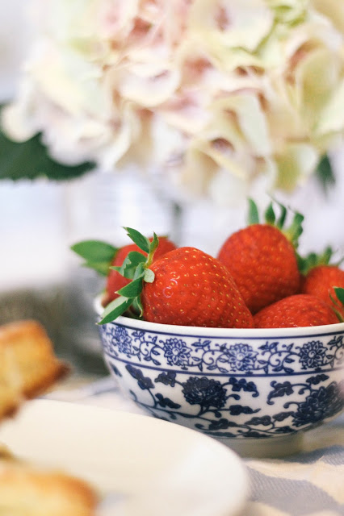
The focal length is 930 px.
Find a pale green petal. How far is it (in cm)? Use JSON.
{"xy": [316, 83], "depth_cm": 39.3}
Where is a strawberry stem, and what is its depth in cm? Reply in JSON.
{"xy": [134, 274], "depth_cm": 32.6}
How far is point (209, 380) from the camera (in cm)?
31.1
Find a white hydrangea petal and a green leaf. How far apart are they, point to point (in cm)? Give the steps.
White hydrangea petal: pixel (148, 86), depth ≈ 38.4 cm
Green leaf: pixel (94, 251), depth ≈ 37.8 cm
Offset in the image plane ≈ 7.2 cm
Depth offset = 38.4 - 37.8 = 0.6 cm
Total distance = √(offset in the image plane² + depth offset²) = √(7.2² + 0.6²) = 7.2 cm
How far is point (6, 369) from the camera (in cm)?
26.9
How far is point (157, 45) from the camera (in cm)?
38.2
